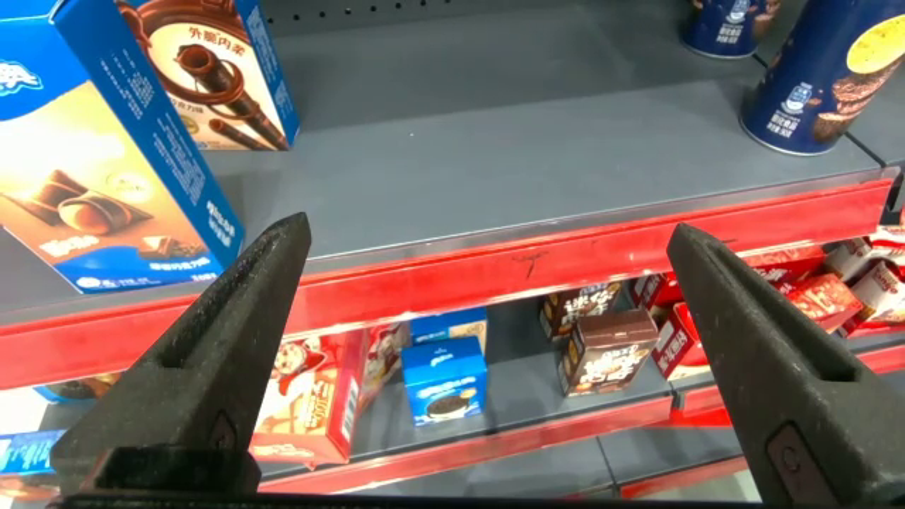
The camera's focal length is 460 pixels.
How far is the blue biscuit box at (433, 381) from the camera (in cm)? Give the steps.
Real span ≈ 9.6 cm
Opposite edges: (405, 387), (486, 372)
Apparent span = sqrt((486 - 405)^2 + (387 - 372)^2) = 82 px
Depth = focal length * real span / apparent span = 460 * 9.6 / 82 = 53.9 cm
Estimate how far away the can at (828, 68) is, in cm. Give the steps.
Real span ≈ 6.7 cm
Opposite edges: (784, 41), (872, 96)
Apparent span = sqrt((872 - 784)^2 + (96 - 41)^2) = 104 px
Depth = focal length * real span / apparent span = 460 * 6.7 / 104 = 29.6 cm
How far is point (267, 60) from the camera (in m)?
0.308
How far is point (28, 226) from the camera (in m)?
0.225
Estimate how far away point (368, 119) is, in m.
0.372
